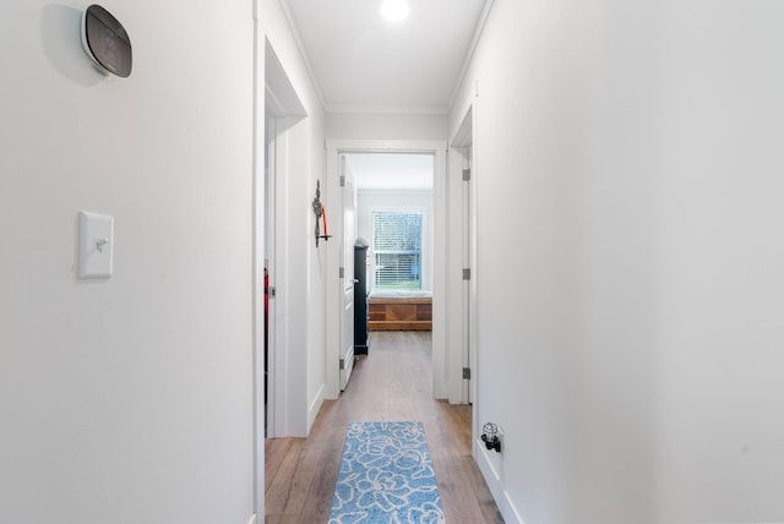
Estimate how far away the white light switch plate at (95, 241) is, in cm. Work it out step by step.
Edges: (96, 213), (94, 279)
Physical span ≈ 11.8 cm
Apparent span = √((96 - 94)² + (279 - 213)²) = 66 px
Focal length ≈ 390 px
Distance = focal length × physical span / apparent span = 390 × 11.8 / 66 = 69.7 cm
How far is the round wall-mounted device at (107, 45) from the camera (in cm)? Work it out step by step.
Edges: (86, 8), (128, 77)
Physical span ≈ 14.8 cm
Apparent span = √((128 - 86)² + (77 - 8)²) = 81 px
Distance = focal length × physical span / apparent span = 390 × 14.8 / 81 = 71.3 cm
